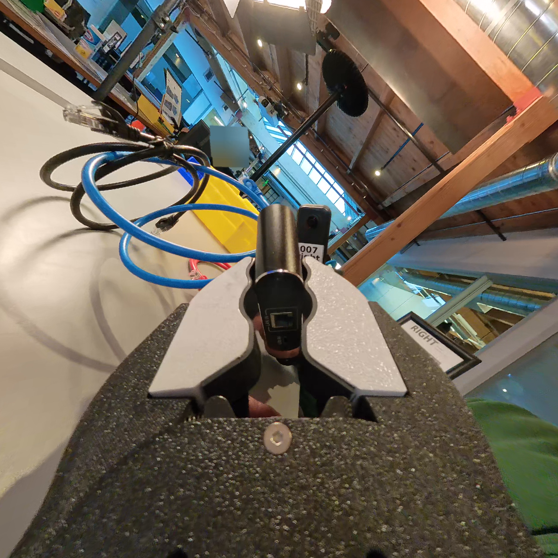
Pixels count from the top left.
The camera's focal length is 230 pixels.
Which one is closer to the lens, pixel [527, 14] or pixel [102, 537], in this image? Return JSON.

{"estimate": "pixel [102, 537]"}

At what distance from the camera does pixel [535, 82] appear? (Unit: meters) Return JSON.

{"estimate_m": 1.34}

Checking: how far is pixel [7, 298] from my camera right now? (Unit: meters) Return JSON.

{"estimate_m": 0.12}

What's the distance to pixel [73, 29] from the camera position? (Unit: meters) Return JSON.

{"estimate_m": 1.53}

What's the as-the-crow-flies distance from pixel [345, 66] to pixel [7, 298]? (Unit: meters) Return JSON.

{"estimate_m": 1.85}

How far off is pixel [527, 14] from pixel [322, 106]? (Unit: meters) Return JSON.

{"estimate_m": 1.09}

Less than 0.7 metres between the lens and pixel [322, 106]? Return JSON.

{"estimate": false}

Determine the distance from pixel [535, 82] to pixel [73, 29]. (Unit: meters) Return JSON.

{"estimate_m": 2.86}

